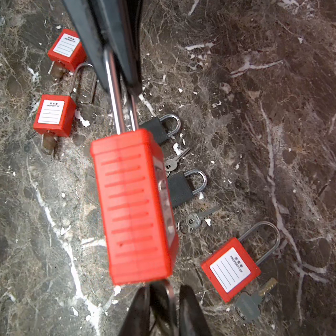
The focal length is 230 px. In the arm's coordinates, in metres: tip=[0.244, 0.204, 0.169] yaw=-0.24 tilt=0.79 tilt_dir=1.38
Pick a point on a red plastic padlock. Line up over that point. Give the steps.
Red plastic padlock: at (133, 205)
Where the gripper would land: (159, 298)
Offset right in the image ~ -0.006 m
Offset up in the image ~ 0.030 m
Image right, in the arm's axes = (cos(yaw), sin(yaw)) = (cos(-0.24), sin(-0.24)) = (0.971, -0.238)
Image up, in the arm's axes = (-sin(yaw), cos(yaw)) = (0.238, 0.971)
Move = offset right * image right + offset up * image up = -0.006 * (0.971, -0.238) + 0.030 * (0.238, 0.971) = (0.001, 0.031) m
New position = tip + move = (0.244, 0.204) + (0.001, 0.031) = (0.245, 0.235) m
Distance to move = sqrt(0.001**2 + 0.031**2) = 0.031 m
Already lined up (within 0.02 m)? 0.031 >= 0.02, so no
